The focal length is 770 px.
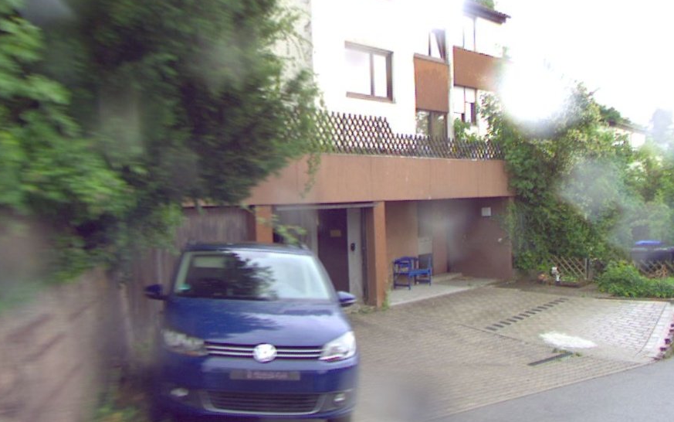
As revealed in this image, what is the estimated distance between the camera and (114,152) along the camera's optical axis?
210 inches

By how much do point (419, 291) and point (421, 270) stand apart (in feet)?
5.00

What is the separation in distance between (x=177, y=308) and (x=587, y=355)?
376 inches

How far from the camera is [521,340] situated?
14765mm

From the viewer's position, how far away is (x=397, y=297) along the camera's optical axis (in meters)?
18.1

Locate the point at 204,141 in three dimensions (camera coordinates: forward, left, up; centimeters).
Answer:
(795, 138, 69)

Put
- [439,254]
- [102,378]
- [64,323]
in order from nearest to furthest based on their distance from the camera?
1. [64,323]
2. [102,378]
3. [439,254]

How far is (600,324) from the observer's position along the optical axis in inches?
648

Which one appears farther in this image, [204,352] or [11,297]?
[204,352]

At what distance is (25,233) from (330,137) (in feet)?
35.3

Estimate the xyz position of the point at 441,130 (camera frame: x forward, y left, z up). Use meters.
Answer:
(23.23, -2.94, 2.24)

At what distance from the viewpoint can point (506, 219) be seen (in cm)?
2218

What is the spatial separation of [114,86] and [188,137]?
1532mm

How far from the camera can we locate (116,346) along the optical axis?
8.03 meters

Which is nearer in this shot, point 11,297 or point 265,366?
point 11,297

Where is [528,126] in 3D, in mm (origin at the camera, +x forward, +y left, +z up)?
(22673, -5219, 2229)

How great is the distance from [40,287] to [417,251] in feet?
54.9

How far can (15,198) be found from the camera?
170 inches

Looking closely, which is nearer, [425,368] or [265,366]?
[265,366]

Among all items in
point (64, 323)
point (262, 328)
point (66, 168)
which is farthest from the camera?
point (262, 328)

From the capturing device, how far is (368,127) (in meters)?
19.5

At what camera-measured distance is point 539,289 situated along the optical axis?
1952 cm

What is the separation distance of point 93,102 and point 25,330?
221 cm
